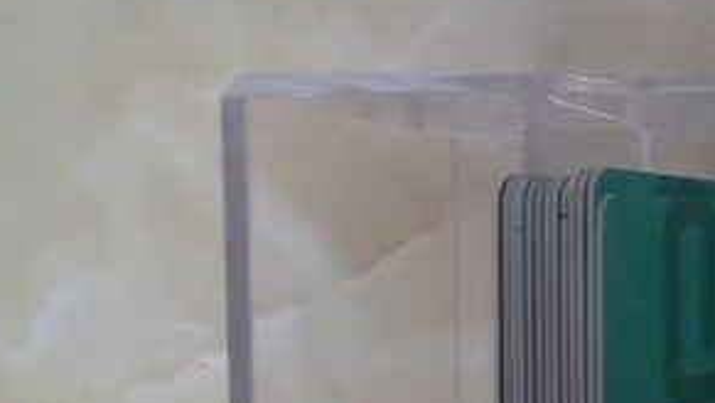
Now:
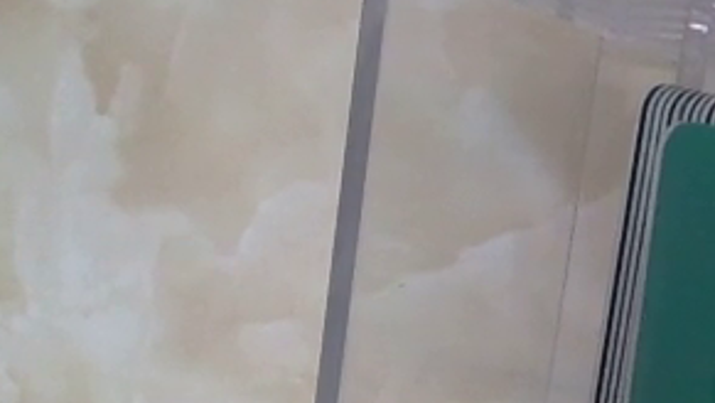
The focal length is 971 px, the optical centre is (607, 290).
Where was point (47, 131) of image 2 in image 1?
out of view
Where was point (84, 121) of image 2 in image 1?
out of view
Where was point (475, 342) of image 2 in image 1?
out of view
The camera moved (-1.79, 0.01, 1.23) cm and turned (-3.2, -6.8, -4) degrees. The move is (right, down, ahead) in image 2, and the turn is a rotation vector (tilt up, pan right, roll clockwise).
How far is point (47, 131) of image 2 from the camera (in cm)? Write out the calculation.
Same point in image 1: out of view, so can't triangulate
Depth ≈ 18.6 cm
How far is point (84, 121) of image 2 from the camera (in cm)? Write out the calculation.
Same point in image 1: out of view, so can't triangulate
Depth ≈ 18.4 cm
